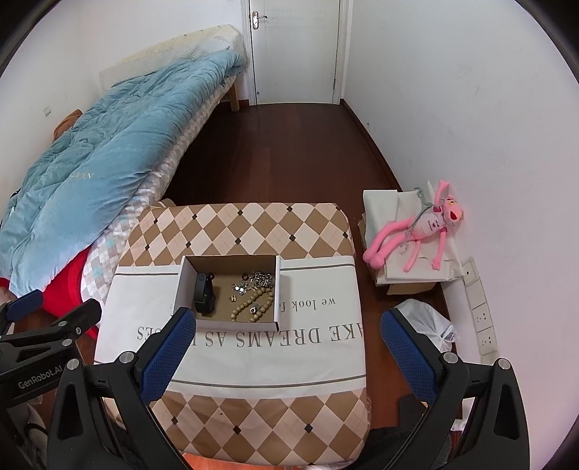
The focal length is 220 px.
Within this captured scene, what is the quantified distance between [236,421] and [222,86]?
1716 millimetres

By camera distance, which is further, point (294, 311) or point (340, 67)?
point (340, 67)

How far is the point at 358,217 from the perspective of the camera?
1.127 m

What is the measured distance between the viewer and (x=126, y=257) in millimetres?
466

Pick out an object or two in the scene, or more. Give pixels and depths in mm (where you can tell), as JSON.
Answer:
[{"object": "shut door", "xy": [293, 51]}, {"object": "pink plush toy", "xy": [423, 228], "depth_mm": 733}, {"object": "white plastic bag", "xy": [423, 322], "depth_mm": 656}, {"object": "watch", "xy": [203, 293], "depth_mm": 369}]

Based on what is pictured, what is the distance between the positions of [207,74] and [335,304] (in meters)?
1.371

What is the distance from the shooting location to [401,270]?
2.329ft

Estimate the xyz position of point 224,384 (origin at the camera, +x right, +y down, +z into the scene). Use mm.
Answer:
(-111, 242, 323)

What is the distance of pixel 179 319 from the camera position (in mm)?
93

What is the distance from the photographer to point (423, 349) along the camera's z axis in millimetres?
70

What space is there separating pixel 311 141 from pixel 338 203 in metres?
0.651

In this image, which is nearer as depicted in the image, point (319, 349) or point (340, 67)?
point (319, 349)

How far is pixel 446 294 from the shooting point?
2.462 ft

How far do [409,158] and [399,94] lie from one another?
0.386m

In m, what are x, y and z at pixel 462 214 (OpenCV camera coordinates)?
(0.636, -0.113, 0.626)

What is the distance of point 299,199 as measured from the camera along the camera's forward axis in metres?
1.198

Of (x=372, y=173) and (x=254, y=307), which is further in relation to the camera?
(x=372, y=173)

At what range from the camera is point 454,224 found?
63.2 cm
